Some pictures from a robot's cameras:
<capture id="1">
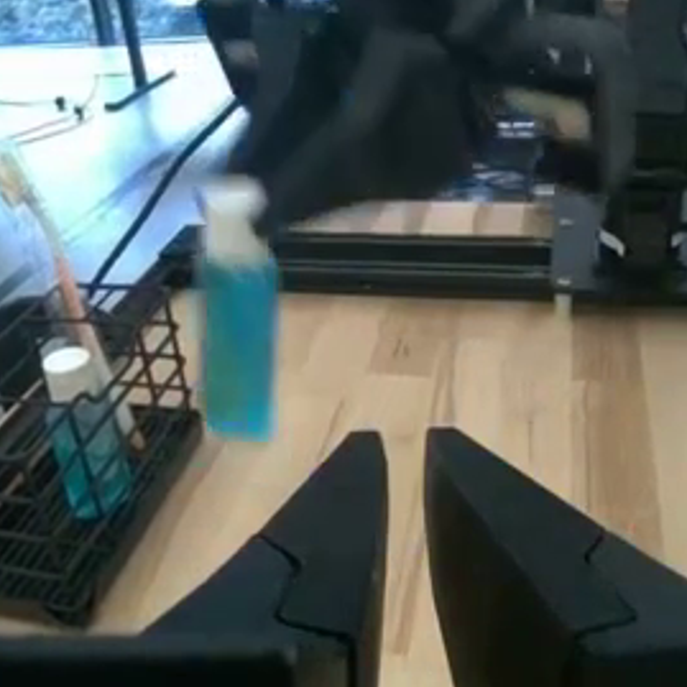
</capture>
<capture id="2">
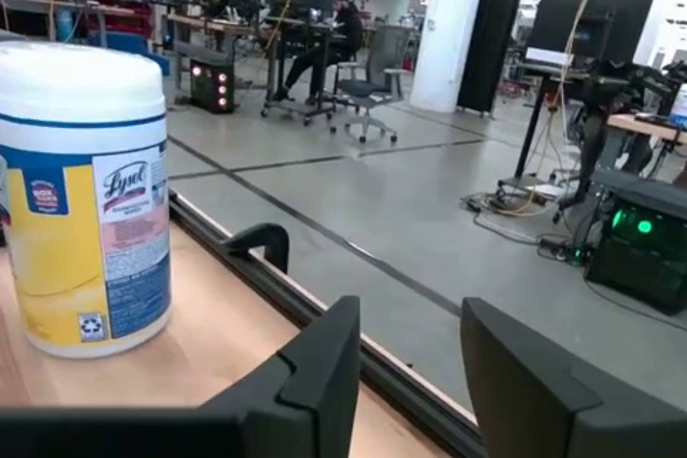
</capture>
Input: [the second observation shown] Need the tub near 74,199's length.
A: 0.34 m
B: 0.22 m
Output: B: 0.22 m
